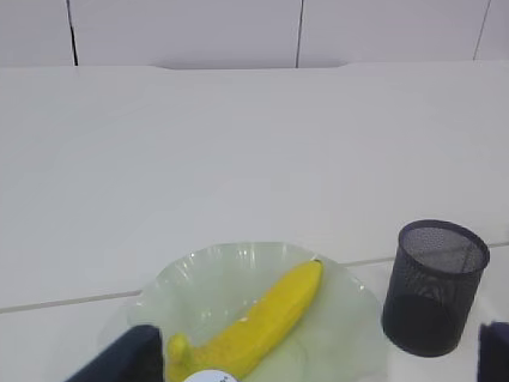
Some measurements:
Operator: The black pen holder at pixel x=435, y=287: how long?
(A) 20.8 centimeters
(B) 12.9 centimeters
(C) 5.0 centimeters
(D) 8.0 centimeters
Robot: (B) 12.9 centimeters
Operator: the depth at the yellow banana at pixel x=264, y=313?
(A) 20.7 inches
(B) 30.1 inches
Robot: (A) 20.7 inches
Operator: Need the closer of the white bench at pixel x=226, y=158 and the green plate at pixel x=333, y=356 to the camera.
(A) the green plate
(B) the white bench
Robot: (A) the green plate
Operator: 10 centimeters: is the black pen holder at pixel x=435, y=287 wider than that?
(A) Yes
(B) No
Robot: (B) No
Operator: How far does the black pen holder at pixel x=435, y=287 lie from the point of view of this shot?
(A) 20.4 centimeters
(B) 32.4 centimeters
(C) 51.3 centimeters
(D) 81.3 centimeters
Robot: (C) 51.3 centimeters
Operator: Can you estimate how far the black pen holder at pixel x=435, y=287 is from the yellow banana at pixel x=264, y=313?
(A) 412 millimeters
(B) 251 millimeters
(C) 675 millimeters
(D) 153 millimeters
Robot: (D) 153 millimeters
